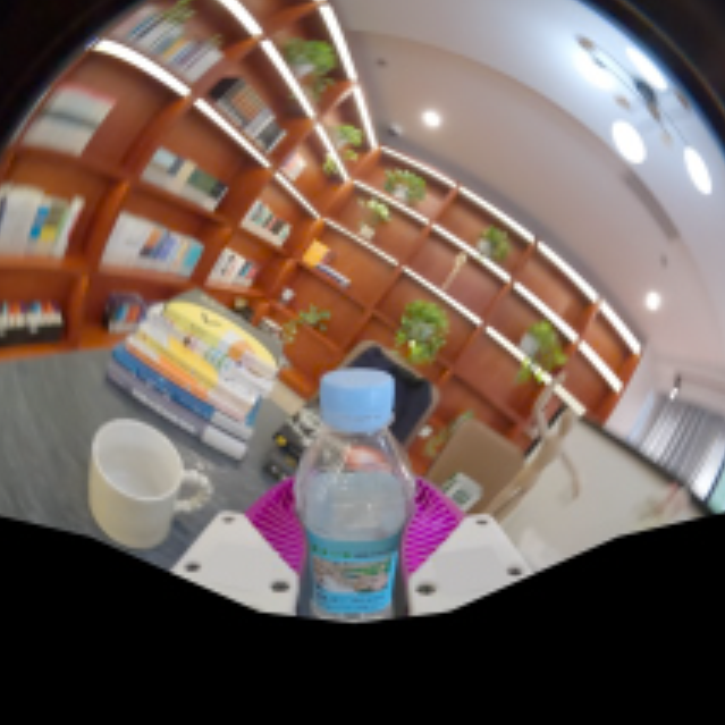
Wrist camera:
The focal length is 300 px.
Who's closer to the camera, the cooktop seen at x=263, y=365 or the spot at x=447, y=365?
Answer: I can't see the cooktop here.
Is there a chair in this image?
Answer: yes
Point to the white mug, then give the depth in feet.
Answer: x=131, y=485, 0.7 feet
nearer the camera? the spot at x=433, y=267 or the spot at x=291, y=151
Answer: The spot at x=291, y=151 is closer.
